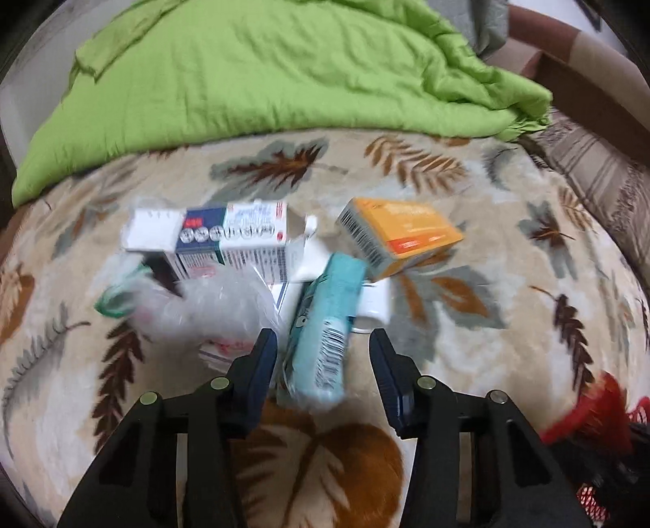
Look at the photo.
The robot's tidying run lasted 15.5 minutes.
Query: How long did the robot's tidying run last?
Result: 15.5 minutes
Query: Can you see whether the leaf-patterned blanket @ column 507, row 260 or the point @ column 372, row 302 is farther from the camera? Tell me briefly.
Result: the leaf-patterned blanket
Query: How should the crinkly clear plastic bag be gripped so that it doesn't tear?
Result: Gently, with a light pinch
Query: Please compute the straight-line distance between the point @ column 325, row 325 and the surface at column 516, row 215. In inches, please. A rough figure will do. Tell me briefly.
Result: It comes to 12 in.
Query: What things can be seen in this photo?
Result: Some small boxes, a teal package, a clear plastic bag, a bright quilt, a patterned blanket and two black gripper fingers.
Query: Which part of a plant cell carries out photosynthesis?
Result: The chloroplast
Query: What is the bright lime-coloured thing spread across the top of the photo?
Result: A quilt
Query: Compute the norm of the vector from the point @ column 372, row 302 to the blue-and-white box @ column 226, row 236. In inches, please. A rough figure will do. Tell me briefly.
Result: The distance is about 4 in.
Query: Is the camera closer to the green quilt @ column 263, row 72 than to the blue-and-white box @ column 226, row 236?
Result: Nope
